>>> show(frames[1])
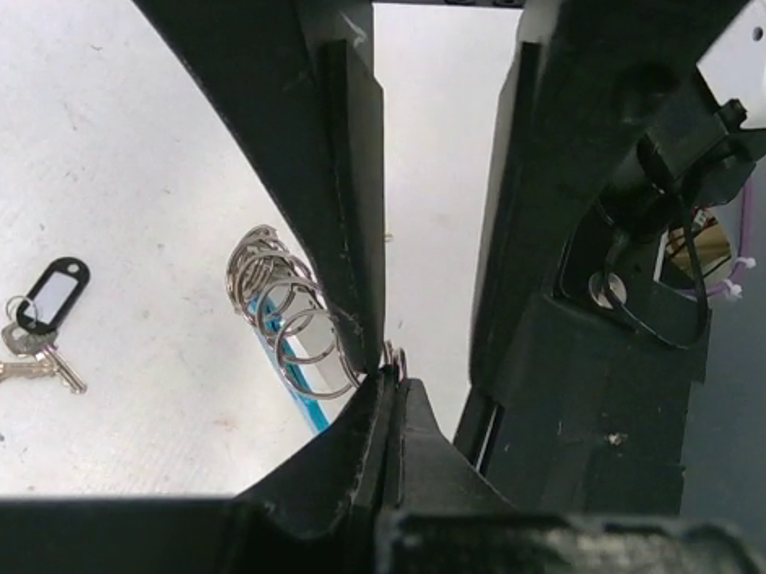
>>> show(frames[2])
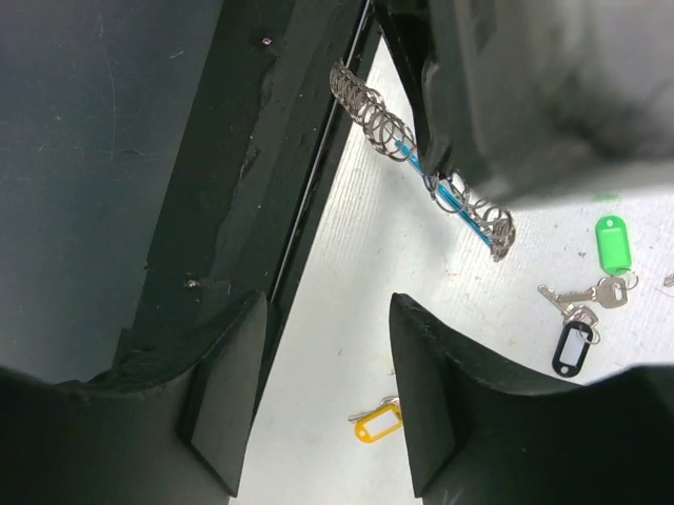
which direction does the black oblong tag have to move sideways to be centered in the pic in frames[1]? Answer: Right.
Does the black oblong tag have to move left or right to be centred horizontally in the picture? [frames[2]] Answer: Left.
